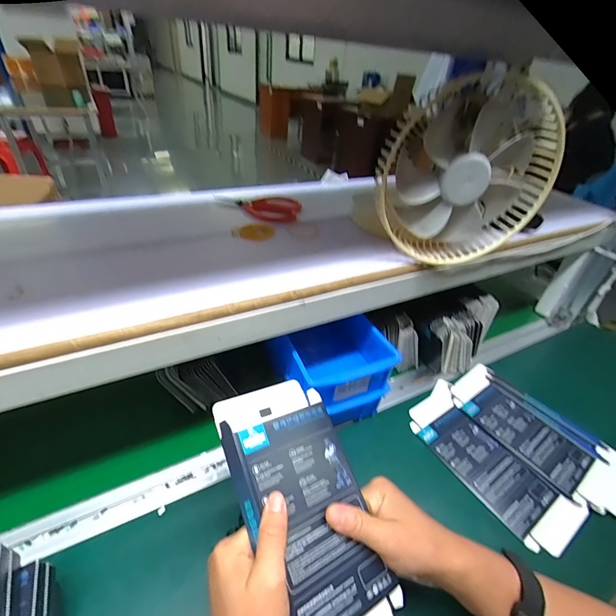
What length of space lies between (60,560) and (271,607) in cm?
25.3

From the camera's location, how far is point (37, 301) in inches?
20.64

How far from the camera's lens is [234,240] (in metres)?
0.47

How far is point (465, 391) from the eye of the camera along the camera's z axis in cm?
57.0

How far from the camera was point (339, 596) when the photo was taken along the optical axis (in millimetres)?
269

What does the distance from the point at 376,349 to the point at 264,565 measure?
30.2 centimetres

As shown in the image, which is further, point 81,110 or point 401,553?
point 81,110

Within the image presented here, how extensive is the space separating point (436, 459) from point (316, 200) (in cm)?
48.8

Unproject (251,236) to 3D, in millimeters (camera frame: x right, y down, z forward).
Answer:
(-76, -97, 465)

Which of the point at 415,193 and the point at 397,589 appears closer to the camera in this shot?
the point at 397,589

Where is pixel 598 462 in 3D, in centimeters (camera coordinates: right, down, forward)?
(40.7, 21.6, 48.3)

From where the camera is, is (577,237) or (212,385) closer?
(212,385)

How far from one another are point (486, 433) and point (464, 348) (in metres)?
0.13

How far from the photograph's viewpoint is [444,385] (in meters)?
0.57

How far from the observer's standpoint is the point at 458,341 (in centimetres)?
55.3

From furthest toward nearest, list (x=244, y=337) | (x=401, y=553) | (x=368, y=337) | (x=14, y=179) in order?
(x=14, y=179), (x=244, y=337), (x=368, y=337), (x=401, y=553)

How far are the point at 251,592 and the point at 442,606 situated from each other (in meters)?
0.21

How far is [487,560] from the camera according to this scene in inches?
11.86

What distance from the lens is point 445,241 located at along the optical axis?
458 millimetres

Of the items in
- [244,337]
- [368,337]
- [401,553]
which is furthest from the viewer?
[244,337]

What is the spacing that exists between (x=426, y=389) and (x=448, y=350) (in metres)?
0.07

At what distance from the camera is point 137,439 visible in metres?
0.79

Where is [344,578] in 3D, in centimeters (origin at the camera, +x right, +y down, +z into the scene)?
(3.0, 21.7, 27.7)
